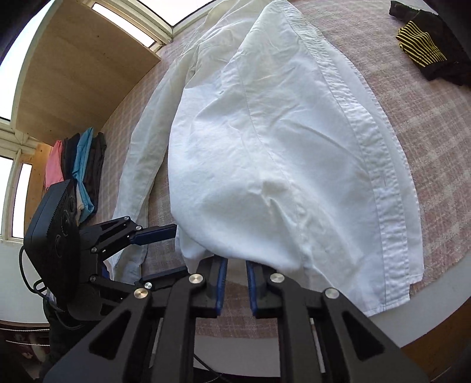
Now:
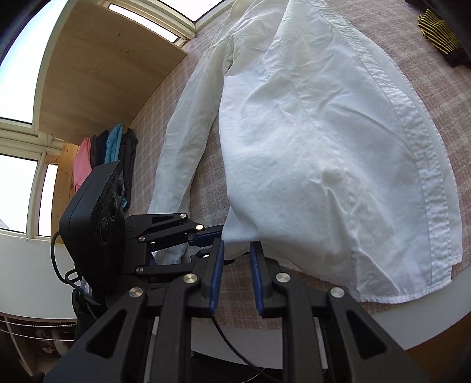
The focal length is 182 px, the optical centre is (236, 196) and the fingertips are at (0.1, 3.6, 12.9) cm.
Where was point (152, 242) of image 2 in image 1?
[103, 251]
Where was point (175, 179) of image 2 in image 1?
[134, 189]
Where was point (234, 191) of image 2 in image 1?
[175, 207]
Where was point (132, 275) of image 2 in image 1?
[88, 284]
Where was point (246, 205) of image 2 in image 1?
[185, 220]
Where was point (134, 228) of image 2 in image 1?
[88, 239]
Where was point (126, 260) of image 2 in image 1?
[81, 271]
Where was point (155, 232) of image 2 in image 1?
[104, 240]
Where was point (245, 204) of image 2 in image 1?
[185, 219]
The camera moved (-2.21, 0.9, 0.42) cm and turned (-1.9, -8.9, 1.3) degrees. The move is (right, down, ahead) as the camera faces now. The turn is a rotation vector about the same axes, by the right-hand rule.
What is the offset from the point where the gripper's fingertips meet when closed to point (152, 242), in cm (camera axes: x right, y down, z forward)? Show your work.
In image 1: (103, 251)
Lens distortion: too large to triangulate
Depth by eye ≈ 15.2 cm
Right of the camera ≈ -7.8 cm
Down from the camera ≈ 4.3 cm
From the fingertips = (right, down, depth) - fingertips = (-7.8, 4.3, 15.2) - (0.1, 3.6, 12.9) = (-7.9, 0.7, 2.3) cm
Between the fingers? no
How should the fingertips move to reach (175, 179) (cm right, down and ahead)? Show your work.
In image 1: (134, 189)
Lens distortion: too large to triangulate
Depth by eye ≈ 25.8 cm
Right of the camera ≈ -9.0 cm
Down from the camera ≈ -2.5 cm
From the fingertips = (right, down, depth) - fingertips = (-9.0, -2.5, 25.8) - (0.1, 3.6, 12.9) = (-9.1, -6.1, 12.9) cm
Between the fingers? no
